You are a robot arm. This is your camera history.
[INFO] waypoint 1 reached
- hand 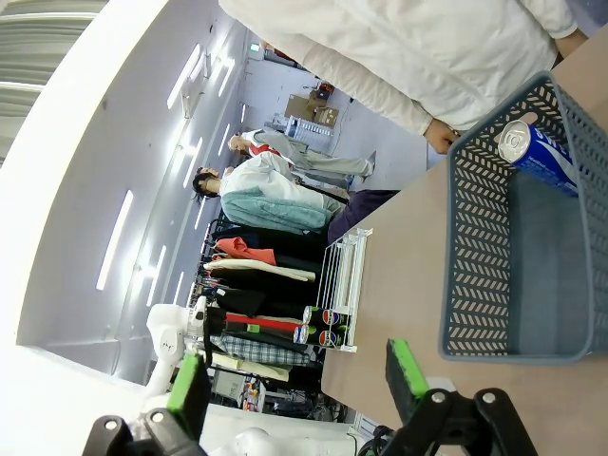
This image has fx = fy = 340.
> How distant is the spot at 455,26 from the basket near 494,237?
I'd say 0.4 m.
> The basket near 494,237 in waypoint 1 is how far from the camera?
Roughly 0.5 m from the viewpoint.
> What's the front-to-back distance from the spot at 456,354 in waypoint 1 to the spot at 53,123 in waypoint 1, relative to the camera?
1.6 m more distance.
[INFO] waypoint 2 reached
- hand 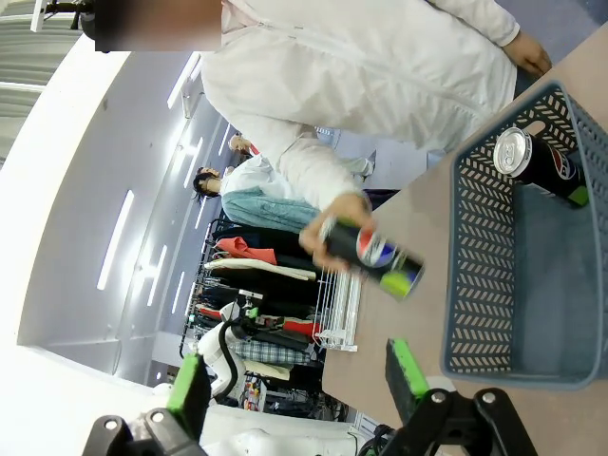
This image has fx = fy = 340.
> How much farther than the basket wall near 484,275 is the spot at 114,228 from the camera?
Estimated 2.7 m.
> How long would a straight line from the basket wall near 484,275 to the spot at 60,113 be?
Best guess: 2.9 m.
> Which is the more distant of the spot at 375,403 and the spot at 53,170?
The spot at 53,170 sits farther back.
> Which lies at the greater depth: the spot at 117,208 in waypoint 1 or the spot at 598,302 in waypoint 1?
The spot at 117,208 in waypoint 1 is farther.
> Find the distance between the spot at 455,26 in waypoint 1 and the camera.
The spot at 455,26 in waypoint 1 sits about 0.5 m away.
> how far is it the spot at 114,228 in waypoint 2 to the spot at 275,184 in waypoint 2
It's about 2.0 m.
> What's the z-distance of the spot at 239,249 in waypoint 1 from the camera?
2.0 m, roughly.
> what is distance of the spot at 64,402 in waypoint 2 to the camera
Estimated at 1.3 m.
